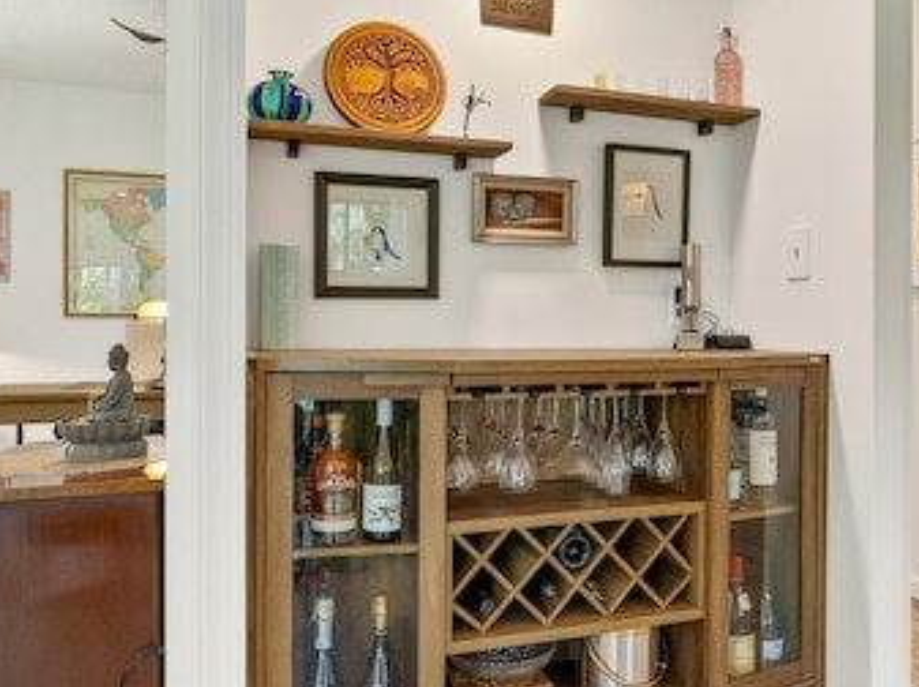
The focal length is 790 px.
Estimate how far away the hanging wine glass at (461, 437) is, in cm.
184.4
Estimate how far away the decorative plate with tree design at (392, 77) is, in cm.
200.6
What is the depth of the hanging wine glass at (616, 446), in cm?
199.7
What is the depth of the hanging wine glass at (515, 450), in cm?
194.1
